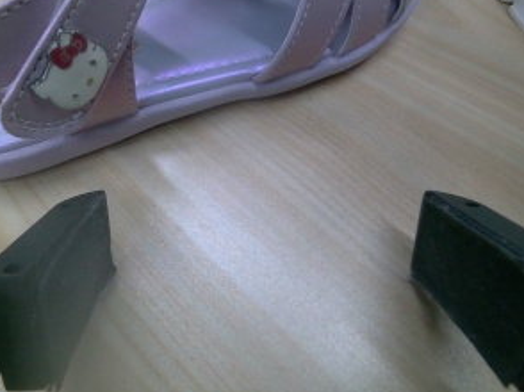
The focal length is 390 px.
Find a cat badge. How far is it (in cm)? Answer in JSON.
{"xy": [68, 70], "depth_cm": 7.7}
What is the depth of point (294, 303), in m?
0.10
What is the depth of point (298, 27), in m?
0.10
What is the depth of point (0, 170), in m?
0.10
